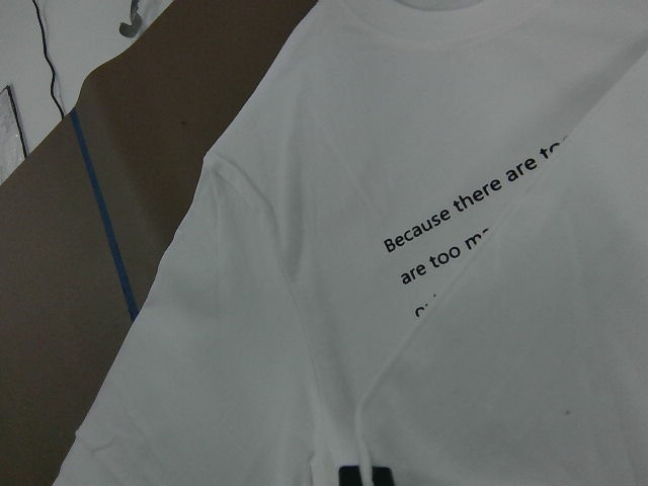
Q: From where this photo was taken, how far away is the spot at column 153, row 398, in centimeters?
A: 38.3cm
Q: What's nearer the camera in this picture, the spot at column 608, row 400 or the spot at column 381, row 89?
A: The spot at column 608, row 400
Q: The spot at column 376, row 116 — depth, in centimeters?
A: 31.7cm
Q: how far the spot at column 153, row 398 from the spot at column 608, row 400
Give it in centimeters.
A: 32.3cm
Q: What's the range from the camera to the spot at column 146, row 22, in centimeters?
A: 60.2cm
